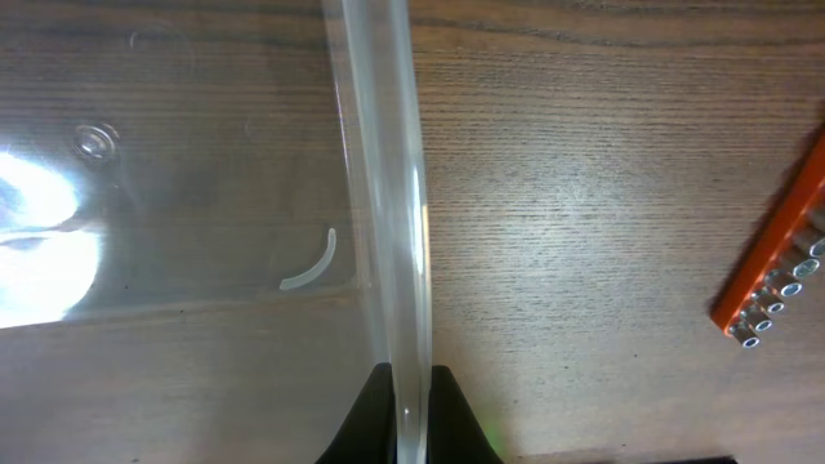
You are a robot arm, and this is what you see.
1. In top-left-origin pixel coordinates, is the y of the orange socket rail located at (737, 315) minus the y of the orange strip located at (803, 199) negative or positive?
positive
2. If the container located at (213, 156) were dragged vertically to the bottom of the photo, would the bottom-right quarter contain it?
no
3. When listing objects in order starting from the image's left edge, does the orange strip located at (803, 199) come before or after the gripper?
after
